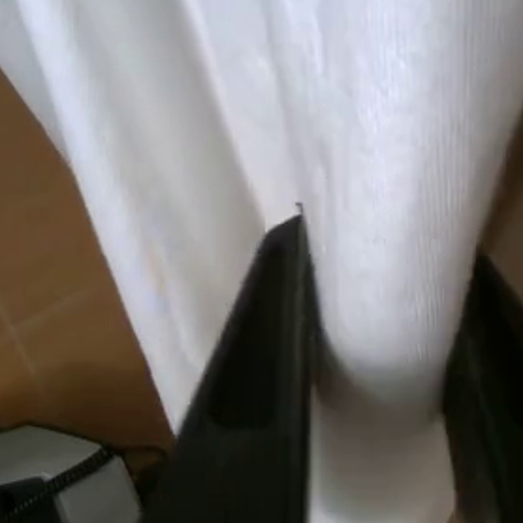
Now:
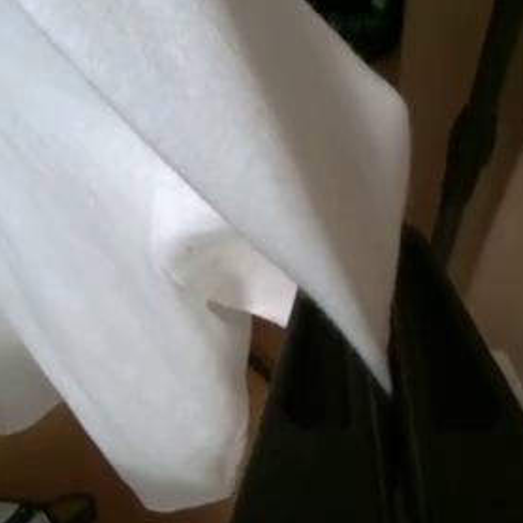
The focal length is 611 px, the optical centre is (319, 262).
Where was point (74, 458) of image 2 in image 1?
[145, 410]
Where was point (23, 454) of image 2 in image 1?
[98, 396]
